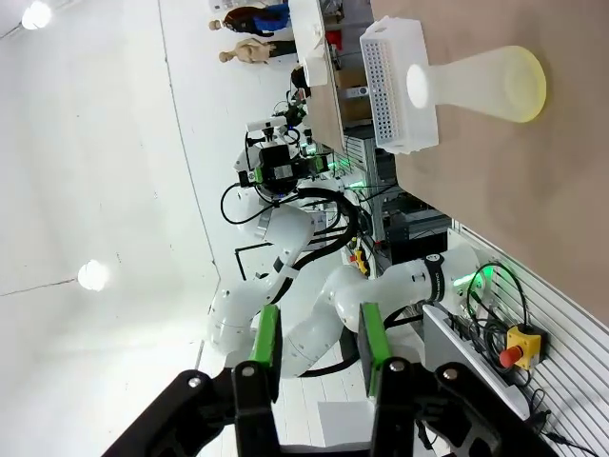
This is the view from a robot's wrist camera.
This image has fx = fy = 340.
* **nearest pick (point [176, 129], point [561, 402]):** point [561, 402]
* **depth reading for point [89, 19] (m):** 3.3
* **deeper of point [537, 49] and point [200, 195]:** point [200, 195]
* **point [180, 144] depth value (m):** 4.0
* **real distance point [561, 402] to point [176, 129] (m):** 4.3
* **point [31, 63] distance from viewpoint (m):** 3.2
